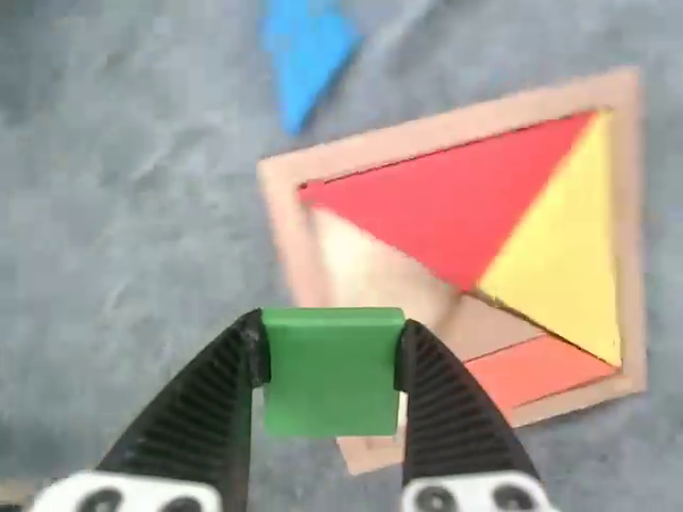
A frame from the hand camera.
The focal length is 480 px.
closest between the green square block at [334, 373] and the square wooden tray at [283, 228]	green square block
deeper object, the point at [180, 200] vs the point at [70, 485]	point at [180, 200]
camera depth of the point at [585, 187] (millimetres)	158
